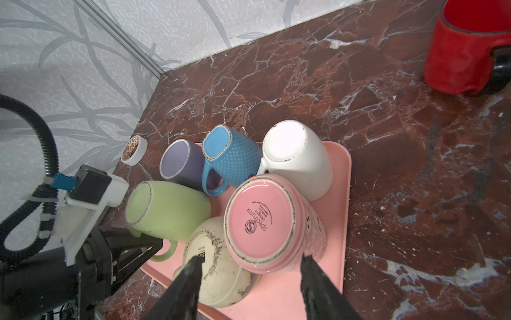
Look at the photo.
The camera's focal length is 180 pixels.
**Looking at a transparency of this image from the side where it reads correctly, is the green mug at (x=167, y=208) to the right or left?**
Left

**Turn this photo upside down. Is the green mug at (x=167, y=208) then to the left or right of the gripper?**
Right

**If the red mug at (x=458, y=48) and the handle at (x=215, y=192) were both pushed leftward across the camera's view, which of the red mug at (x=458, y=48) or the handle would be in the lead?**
The handle

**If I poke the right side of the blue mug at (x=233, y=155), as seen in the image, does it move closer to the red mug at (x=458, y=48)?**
No

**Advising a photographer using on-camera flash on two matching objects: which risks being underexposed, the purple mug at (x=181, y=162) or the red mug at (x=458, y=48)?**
The purple mug

